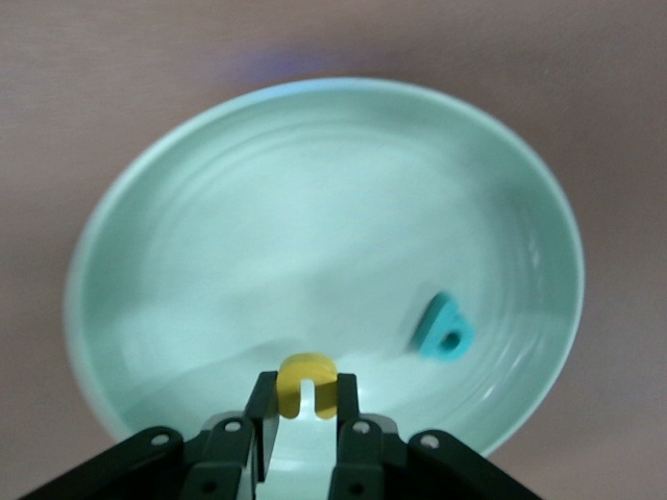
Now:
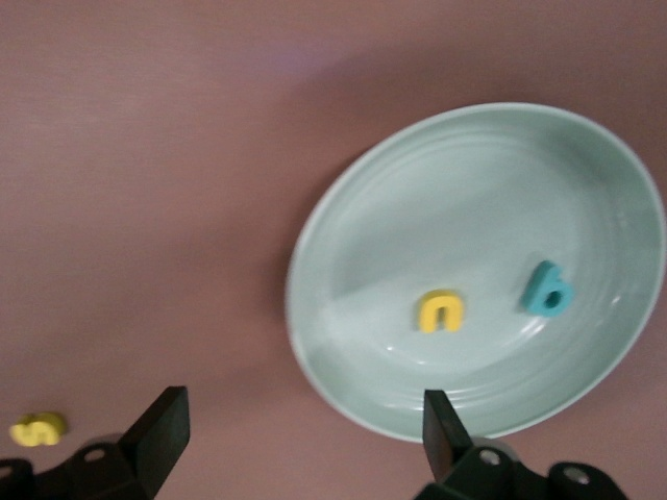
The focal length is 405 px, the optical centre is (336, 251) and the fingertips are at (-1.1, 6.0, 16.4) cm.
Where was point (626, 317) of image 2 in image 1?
[541, 360]
